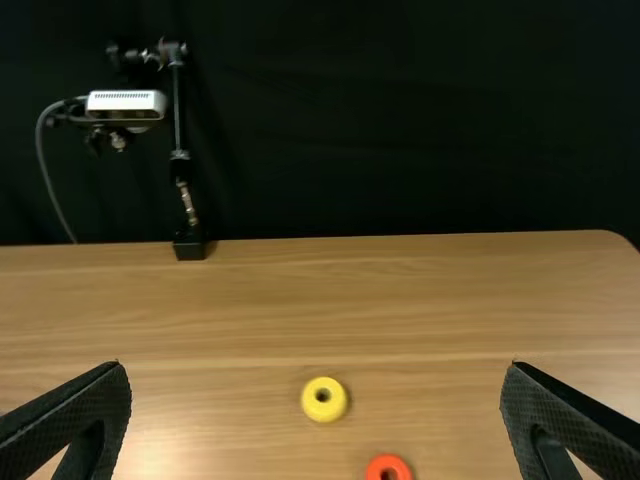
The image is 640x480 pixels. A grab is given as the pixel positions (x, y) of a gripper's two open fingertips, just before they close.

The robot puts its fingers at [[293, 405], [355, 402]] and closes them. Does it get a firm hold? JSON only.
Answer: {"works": true}

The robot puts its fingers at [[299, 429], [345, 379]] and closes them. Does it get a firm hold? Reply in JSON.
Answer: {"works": true}

